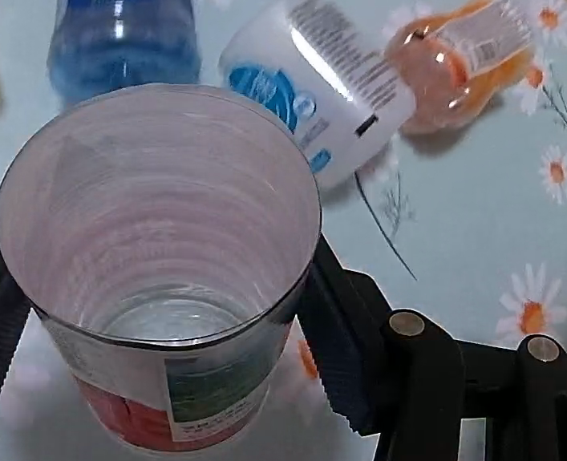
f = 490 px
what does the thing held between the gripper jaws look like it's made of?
It looks like it's made of clear plastic.
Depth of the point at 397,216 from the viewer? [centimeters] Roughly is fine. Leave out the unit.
26
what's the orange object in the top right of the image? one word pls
Bottle
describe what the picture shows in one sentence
A black gripper is holding an open, empty clear container with a printed label over a light blue floral surface, with blue, white and orange containers behind it.
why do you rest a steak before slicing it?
Resting lets the juices settle back into the meat so less runs out when you cut it.
